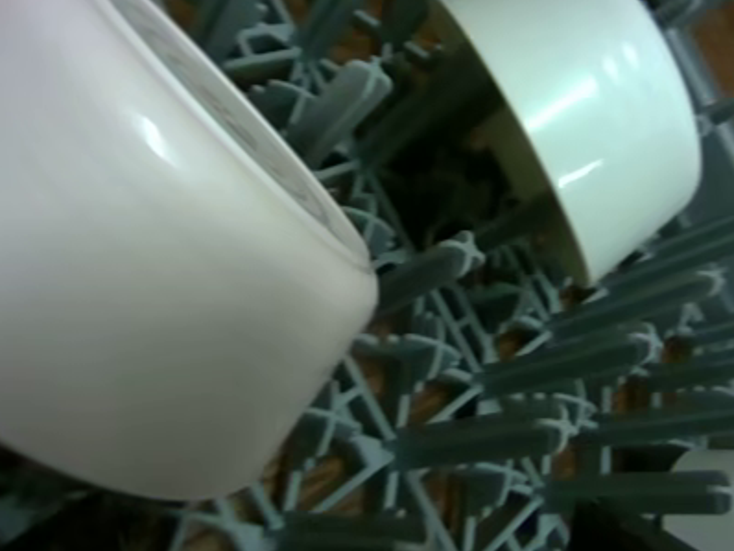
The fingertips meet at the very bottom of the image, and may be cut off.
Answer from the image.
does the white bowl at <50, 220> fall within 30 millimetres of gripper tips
No.
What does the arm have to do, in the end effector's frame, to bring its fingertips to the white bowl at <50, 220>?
Left: 40 millimetres; up: 48 millimetres; forward: 7 millimetres.
